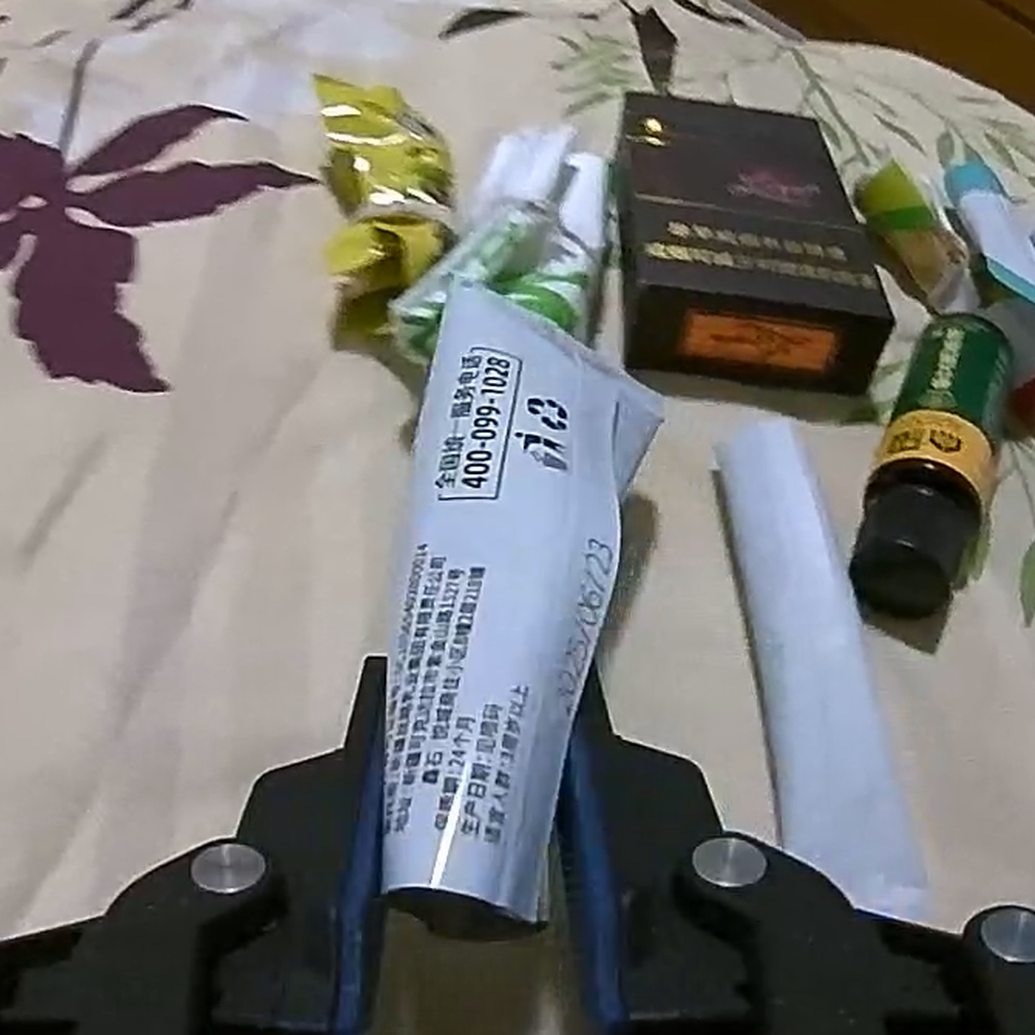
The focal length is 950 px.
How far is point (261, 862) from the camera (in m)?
0.07
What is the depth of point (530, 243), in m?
0.18
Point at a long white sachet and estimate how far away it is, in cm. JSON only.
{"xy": [817, 651], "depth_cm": 14.0}
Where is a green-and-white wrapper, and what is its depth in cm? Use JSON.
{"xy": [516, 257], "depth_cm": 18.1}
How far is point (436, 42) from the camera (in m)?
0.30
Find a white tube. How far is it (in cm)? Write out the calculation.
Position in the image: (516, 558)
Edges: (397, 593), (598, 641)
Span in pixels = sqrt((598 - 397)^2 + (641 - 593)^2) = 207 px
Real span: about 2.4 cm
Depth = focal length * real span / span in pixels = 950 * 2.4 / 207 = 11.0 cm
